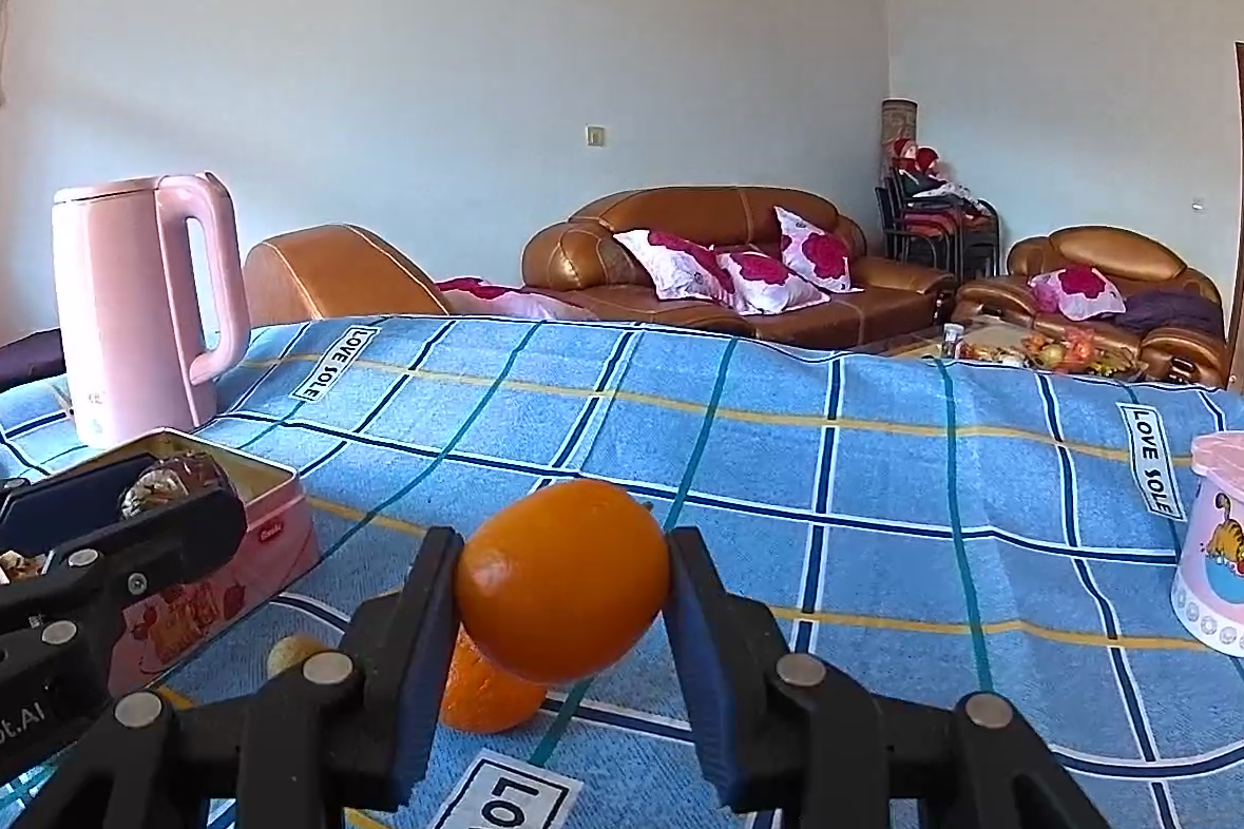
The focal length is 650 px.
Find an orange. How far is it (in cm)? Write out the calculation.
Pixel: (563, 576)
Edges: (471, 634), (659, 528)
Size in pixels = √((659 - 471)² + (634 - 528)²) = 216 px
True size ≈ 3.7 cm
Distance = focal length · true size / size in pixels = 650 · 3.7 / 216 = 11.1 cm
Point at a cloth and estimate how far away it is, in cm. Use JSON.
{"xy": [868, 496], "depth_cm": 32.9}
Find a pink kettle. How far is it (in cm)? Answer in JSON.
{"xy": [141, 371], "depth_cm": 44.3}
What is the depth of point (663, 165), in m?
3.038
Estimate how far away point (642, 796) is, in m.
0.173
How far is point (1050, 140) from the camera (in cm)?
291.9
